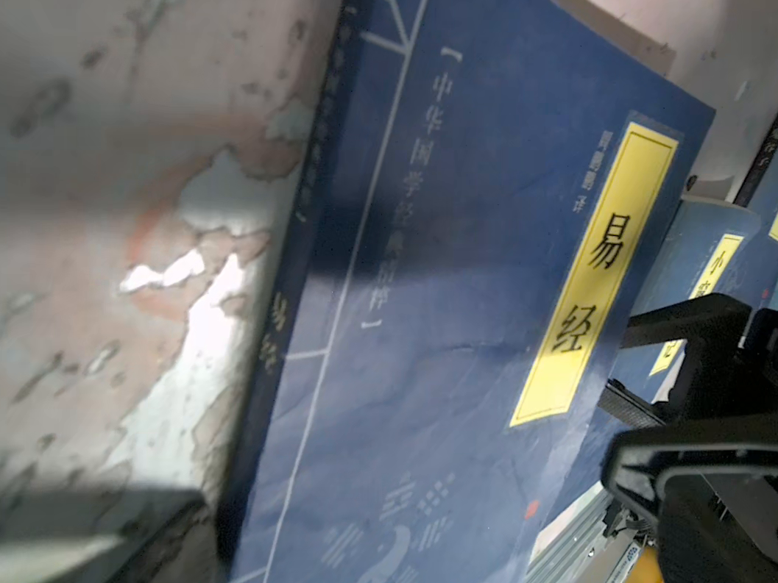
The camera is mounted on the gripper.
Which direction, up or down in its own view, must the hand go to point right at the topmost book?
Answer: up
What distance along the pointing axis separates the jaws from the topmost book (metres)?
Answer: 0.026
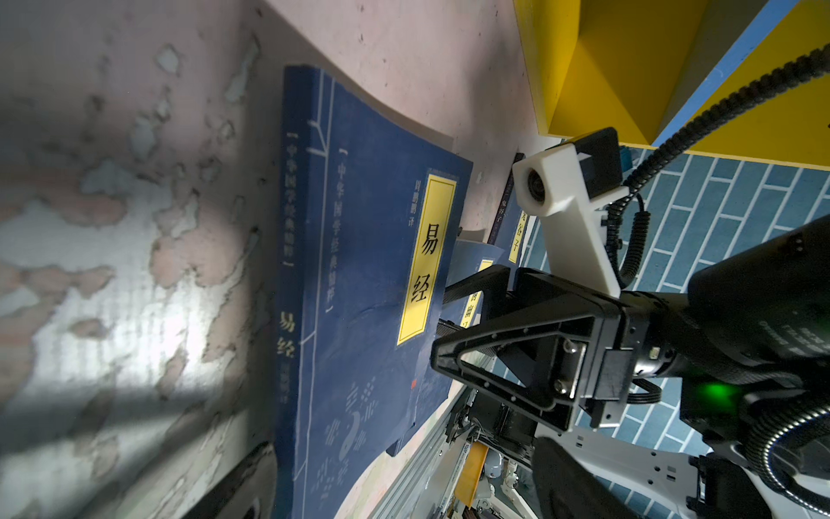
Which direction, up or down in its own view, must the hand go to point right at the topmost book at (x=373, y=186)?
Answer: up
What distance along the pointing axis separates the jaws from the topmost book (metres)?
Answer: 0.039
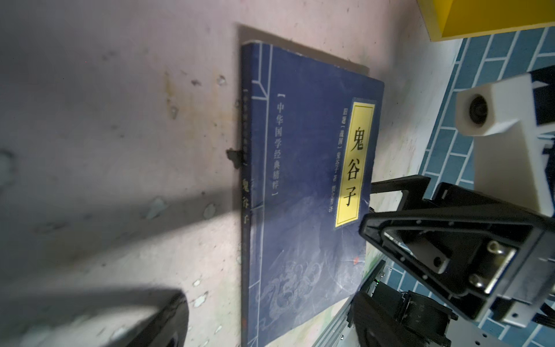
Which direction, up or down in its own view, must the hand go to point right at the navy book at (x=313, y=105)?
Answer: up
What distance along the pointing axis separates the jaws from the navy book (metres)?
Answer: 0.050
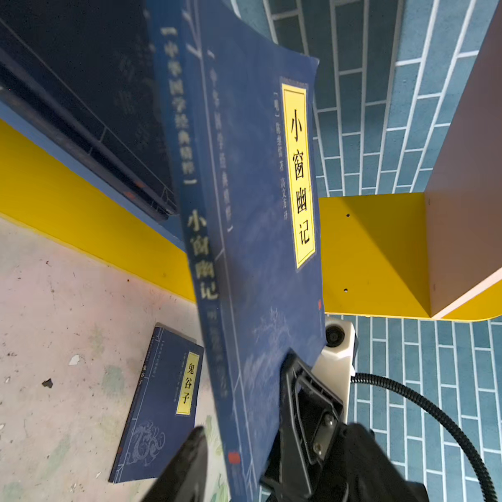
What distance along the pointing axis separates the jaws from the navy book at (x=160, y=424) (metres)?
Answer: 0.217
